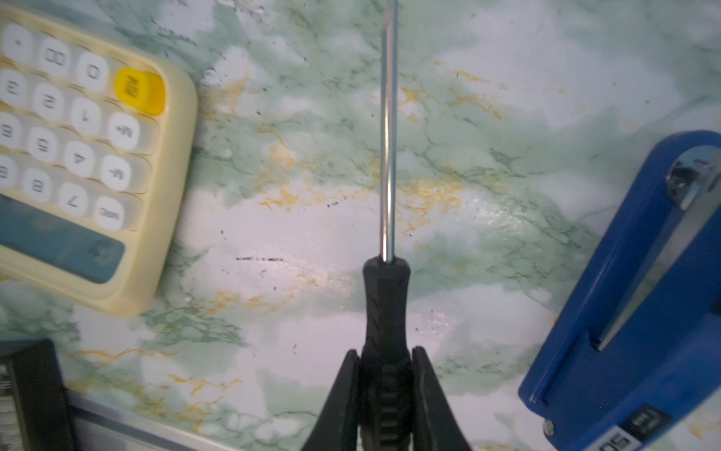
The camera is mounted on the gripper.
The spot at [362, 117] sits 13 cm from the camera.
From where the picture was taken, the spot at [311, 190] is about 14 cm away.
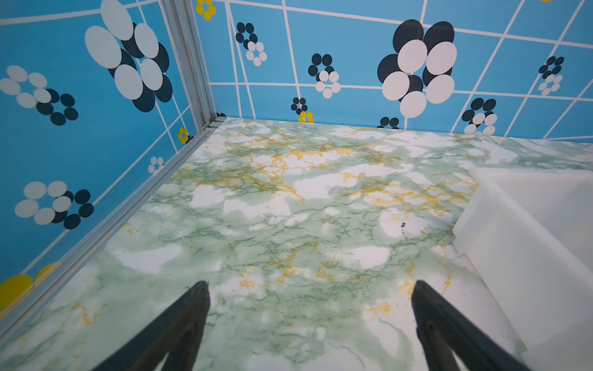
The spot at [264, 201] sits 27 cm from the camera.
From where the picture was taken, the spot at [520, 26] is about 37 cm away.
